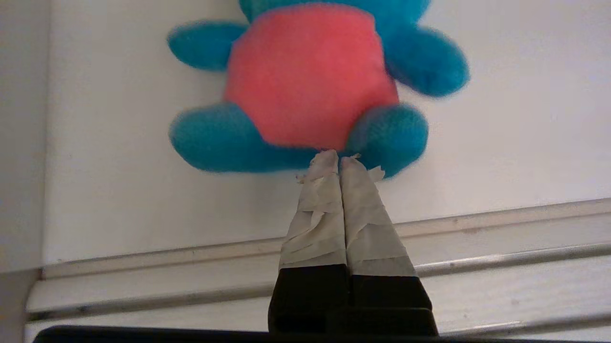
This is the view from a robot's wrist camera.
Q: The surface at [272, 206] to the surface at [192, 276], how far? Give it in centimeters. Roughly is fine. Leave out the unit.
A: 7
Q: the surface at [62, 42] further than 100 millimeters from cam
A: yep
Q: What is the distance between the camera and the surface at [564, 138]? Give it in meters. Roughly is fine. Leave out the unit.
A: 0.20
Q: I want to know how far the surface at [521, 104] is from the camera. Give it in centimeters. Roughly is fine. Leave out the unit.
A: 20
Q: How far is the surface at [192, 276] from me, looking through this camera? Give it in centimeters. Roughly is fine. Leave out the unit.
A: 20
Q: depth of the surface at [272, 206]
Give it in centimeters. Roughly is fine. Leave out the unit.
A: 20
